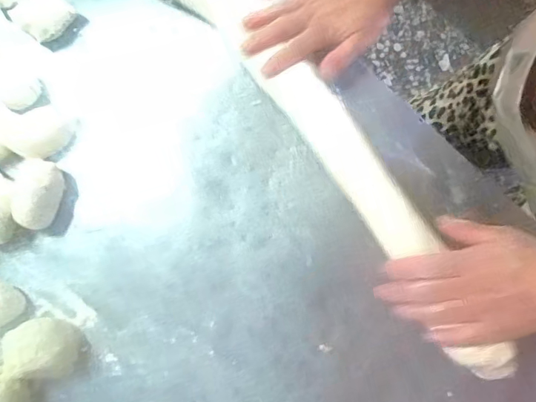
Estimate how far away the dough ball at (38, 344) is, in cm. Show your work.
Edge pixels: (0, 347), (86, 347)
True size ≈ 7.6 cm
Size in the image = 86 - 0 = 86 px
Focal length ≈ 460 px
Distance = focal length * true size / size in the image = 460 * 7.6 / 86 = 40.7 cm
